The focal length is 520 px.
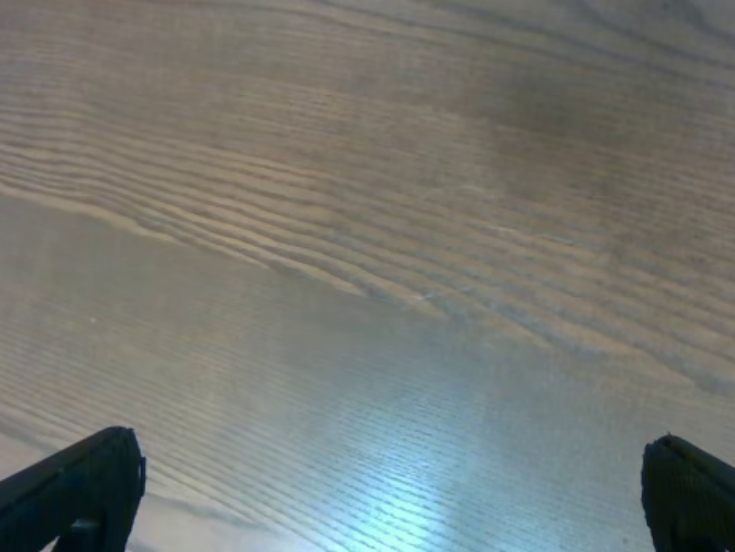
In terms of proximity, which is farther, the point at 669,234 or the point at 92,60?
the point at 92,60

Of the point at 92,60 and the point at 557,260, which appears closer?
the point at 557,260

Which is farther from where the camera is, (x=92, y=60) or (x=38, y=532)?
(x=92, y=60)

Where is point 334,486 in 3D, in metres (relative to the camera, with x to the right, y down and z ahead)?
(-0.023, 0.149, 0.365)

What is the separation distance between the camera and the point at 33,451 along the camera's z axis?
1.425 ft

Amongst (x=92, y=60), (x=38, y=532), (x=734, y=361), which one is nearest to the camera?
(x=38, y=532)

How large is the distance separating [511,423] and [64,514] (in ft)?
0.990

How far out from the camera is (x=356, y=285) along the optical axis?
0.374 meters

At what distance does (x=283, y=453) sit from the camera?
0.377 meters

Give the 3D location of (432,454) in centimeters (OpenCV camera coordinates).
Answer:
(4.5, 12.2, 34.8)

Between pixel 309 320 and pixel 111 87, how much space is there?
0.882 ft

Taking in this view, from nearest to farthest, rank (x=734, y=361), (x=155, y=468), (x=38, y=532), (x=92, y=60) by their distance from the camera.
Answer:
(x=38, y=532) → (x=734, y=361) → (x=155, y=468) → (x=92, y=60)

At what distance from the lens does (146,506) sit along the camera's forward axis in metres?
0.402

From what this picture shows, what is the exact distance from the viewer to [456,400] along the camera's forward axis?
347mm

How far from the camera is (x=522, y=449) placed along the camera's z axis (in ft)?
1.092

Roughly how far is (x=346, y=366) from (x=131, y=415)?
18.2cm

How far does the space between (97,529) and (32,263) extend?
0.443m

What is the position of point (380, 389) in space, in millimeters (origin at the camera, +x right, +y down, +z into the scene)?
(9, 80, 362)

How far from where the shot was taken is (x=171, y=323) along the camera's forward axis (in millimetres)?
411

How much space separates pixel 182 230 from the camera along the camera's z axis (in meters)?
0.416

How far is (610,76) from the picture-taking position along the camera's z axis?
1.114ft

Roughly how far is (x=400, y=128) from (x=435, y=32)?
0.076 m

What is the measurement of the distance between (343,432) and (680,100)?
321 millimetres
